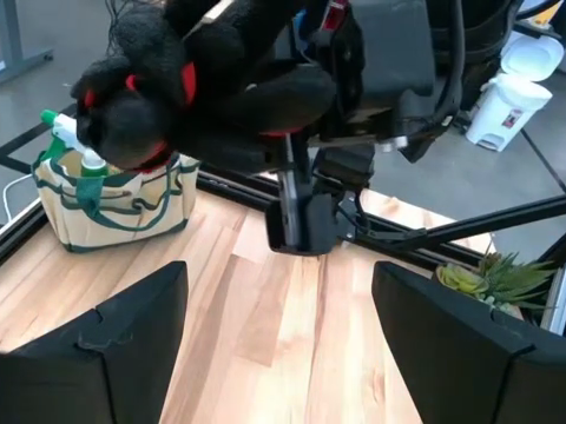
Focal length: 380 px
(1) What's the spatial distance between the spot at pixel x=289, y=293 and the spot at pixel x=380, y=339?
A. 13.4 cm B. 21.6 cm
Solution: A.
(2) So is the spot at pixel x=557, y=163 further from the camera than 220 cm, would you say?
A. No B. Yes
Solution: B.
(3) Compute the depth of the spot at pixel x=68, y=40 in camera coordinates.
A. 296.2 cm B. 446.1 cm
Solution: A.
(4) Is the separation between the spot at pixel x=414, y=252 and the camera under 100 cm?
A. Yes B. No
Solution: A.
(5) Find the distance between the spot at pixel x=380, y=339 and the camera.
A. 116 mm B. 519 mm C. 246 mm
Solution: B.
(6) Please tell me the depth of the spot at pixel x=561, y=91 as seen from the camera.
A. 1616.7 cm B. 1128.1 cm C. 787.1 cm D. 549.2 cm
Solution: D.
